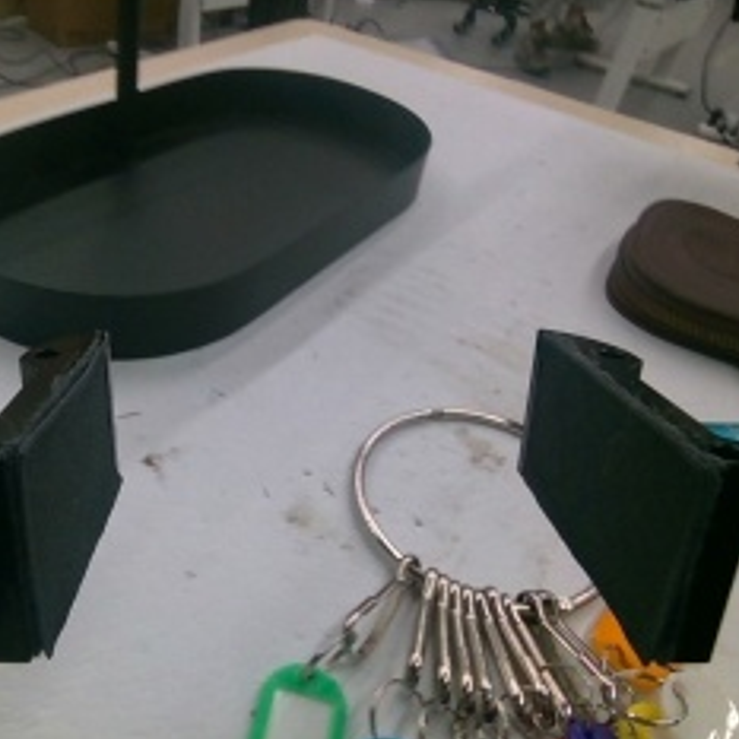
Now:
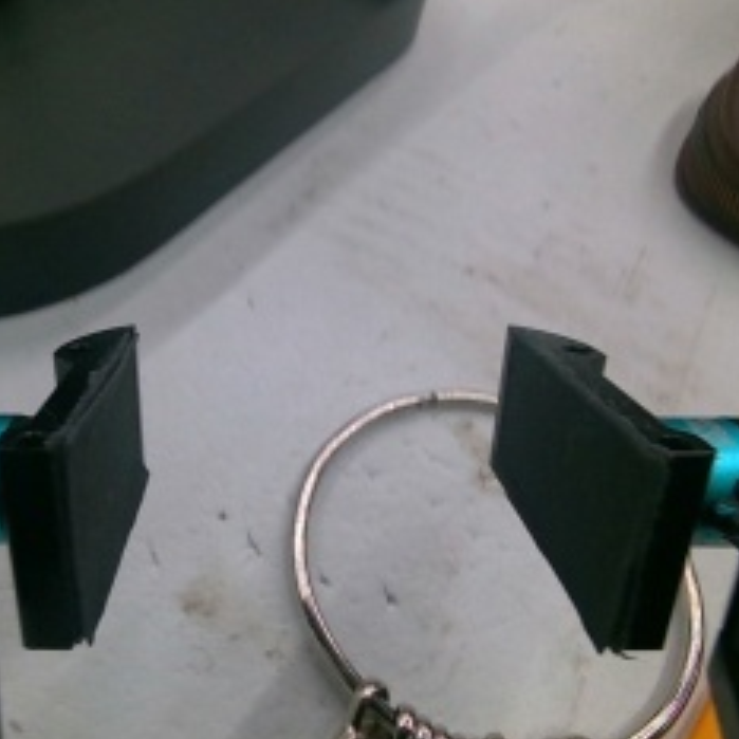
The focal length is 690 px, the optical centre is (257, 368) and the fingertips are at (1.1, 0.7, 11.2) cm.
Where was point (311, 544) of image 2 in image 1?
[365, 490]
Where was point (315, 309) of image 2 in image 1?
[358, 360]
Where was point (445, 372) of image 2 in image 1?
[447, 399]
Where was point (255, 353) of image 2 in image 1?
[320, 384]
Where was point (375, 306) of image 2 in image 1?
[398, 359]
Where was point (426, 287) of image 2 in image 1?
[432, 349]
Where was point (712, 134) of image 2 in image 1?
[626, 260]
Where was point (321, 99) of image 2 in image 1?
[355, 233]
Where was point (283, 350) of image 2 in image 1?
[338, 383]
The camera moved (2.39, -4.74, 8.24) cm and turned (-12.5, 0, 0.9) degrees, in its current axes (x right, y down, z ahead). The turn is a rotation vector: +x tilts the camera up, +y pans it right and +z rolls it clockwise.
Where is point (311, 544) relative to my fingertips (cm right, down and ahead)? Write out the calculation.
In image 1: (365, 490)
Lens distortion: small
With the camera's turn undone = (365, 490) rotated by (12.5, 0, -0.9) degrees = (364, 337)
Disparity in y = 337 - 544 = -207 px
Pixels from centre = 337 - 368 = -31 px
Depth = (focal length × move down - pixels from centre × move ahead) / disparity = (690 × (-4.74) - (-31) × 8.24) / (-207) = (-3270.6 - (-255.44)) / (-207) = -3015.16 / (-207) = 14.6 cm
Right of the camera = (x - centre x) × depth / focal length = (311 - 257) × 14.6 / 690 = 1.1 cm
Down from the camera = (y - centre y) × depth / focal length = (544 - 368) × 14.6 / 690 = 3.7 cm
Offset = (right, down, depth) - fingertips = (1.1, 3.7, 14.6) - (1.1, 0.7, 11.2) = (0.0, 3.0, 3.4) cm
Would the fingertips close on that exact spot? no
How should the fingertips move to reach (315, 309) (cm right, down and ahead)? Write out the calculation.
In image 1: (358, 360)
Lens distortion: small
With the camera's turn undone = (358, 360) rotated by (12.5, 0, -0.9) degrees = (359, 205)
Disparity in y = 205 - 309 = -104 px
Pixels from centre = 205 - 368 = -163 px
Depth = (focal length × move down - pixels from centre × move ahead) / disparity = (690 × (-4.74) - (-163) × 8.24) / (-104) = (-3270.6 - (-1343.12)) / (-104) = -1927.48 / (-104) = 18.5 cm
Right of the camera = (x - centre x) × depth / focal length = (315 - 257) × 18.5 / 690 = 1.6 cm
Down from the camera = (y - centre y) × depth / focal length = (309 - 368) × 18.5 / 690 = -1.6 cm
Offset = (right, down, depth) - fingertips = (1.6, -1.6, 18.5) - (1.1, 0.7, 11.2) = (0.5, -2.3, 7.3) cm
Would the fingertips close on that exact spot? no
